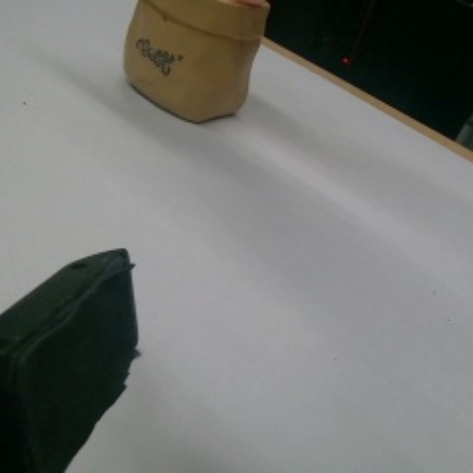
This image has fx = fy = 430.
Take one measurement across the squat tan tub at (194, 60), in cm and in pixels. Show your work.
True size: about 8.4 cm
Edge pixels: (125, 62), (253, 62)
Size in pixels = 253 - 125 = 128 px
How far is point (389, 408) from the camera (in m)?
0.16
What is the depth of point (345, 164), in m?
0.31
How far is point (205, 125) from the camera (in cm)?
28.4
